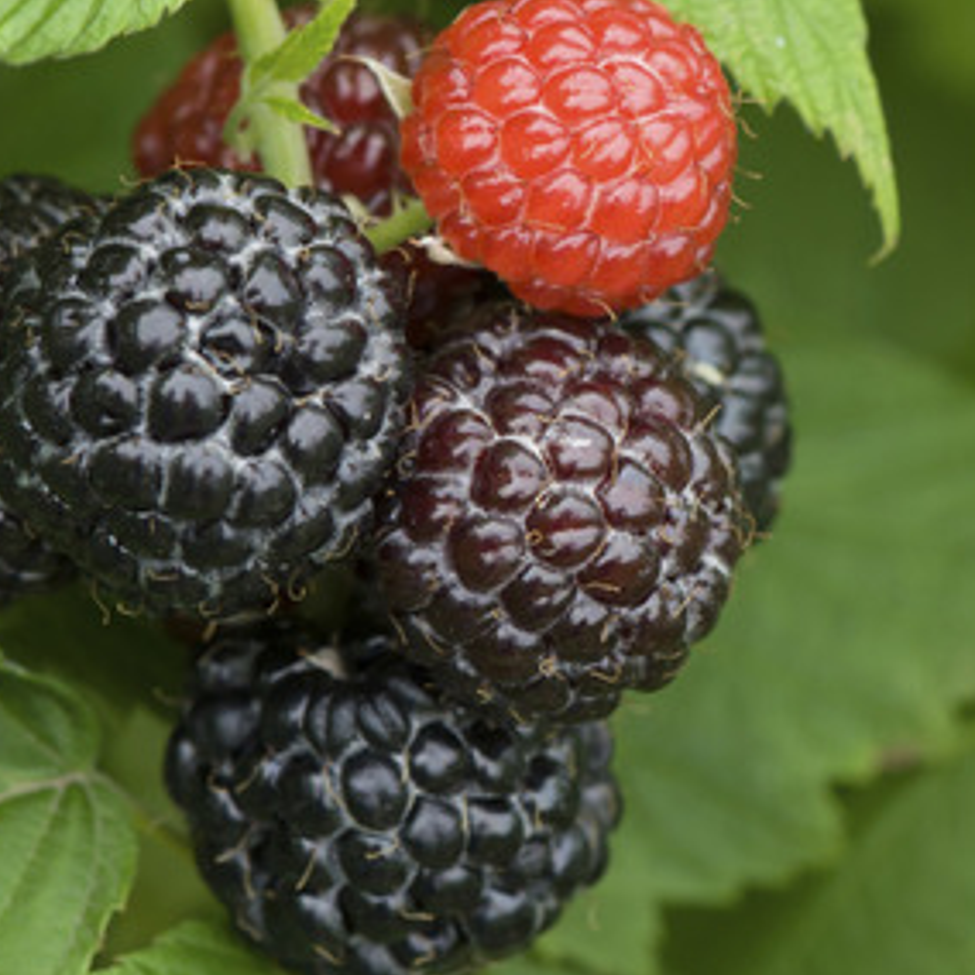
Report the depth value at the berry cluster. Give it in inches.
4.8
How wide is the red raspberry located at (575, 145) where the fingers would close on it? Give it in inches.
0.5
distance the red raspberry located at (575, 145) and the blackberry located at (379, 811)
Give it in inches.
0.9
